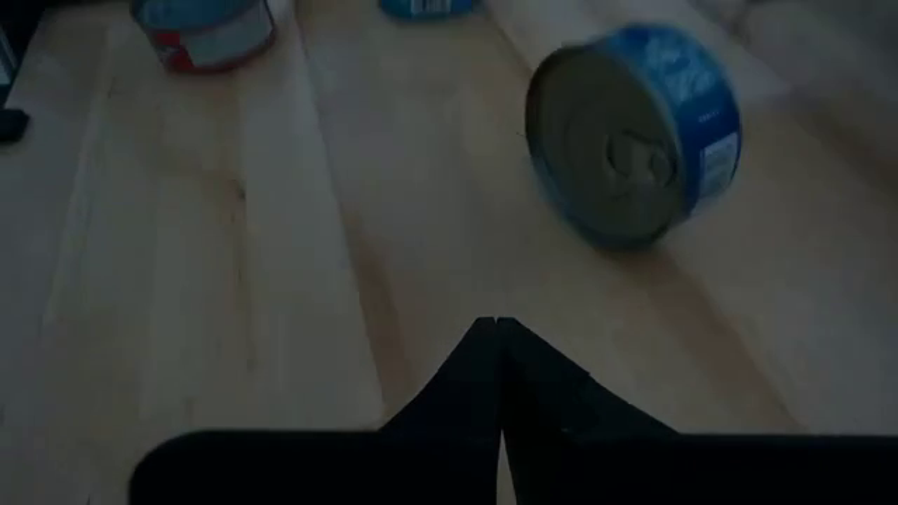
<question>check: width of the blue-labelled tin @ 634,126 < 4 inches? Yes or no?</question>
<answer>yes</answer>
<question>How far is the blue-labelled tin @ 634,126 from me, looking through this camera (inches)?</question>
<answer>I'd say 6.3 inches.</answer>
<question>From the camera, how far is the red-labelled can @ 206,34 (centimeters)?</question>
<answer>It's roughly 28.5 centimeters from the lens.</answer>
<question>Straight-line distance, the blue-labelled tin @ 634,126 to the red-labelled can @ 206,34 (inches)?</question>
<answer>Best guess: 10.6 inches.</answer>
